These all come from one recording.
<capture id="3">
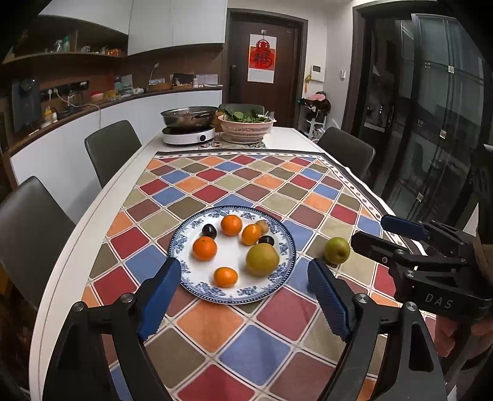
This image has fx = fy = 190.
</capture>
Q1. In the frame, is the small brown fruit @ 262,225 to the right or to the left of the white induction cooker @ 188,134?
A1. right

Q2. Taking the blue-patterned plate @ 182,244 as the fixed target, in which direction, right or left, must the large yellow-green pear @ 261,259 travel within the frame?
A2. left

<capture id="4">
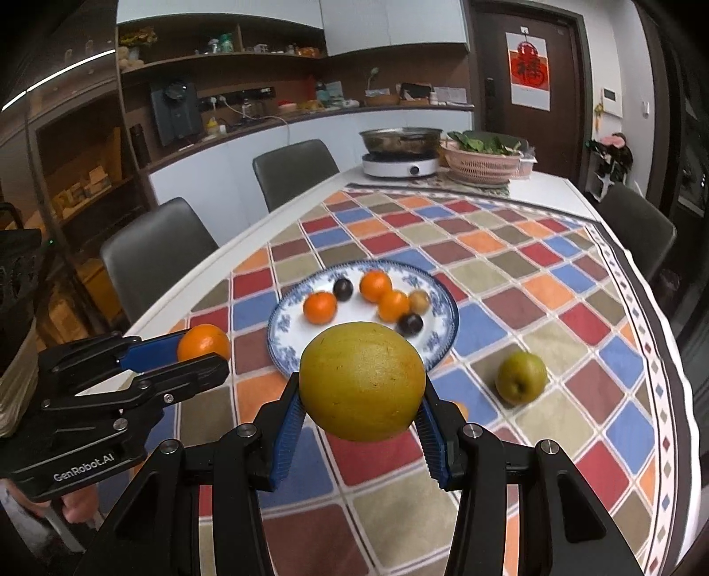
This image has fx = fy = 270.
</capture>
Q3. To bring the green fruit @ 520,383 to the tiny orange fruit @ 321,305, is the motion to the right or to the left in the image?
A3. left

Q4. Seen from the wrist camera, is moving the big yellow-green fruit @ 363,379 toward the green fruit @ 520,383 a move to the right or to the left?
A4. right

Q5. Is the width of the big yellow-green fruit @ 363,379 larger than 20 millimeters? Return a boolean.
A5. true

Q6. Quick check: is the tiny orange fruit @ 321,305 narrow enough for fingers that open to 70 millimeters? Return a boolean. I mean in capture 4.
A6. true

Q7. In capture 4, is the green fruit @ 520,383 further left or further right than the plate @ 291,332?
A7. right

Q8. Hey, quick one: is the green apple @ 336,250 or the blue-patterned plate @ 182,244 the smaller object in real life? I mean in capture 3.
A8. green apple

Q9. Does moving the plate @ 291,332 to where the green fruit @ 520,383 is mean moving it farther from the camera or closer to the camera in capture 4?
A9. closer

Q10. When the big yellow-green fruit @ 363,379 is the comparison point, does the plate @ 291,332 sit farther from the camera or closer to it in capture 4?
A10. farther

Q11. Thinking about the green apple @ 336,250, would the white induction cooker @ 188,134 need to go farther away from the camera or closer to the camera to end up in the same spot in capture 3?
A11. closer

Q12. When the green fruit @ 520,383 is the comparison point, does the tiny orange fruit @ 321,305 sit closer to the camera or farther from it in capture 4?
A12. farther

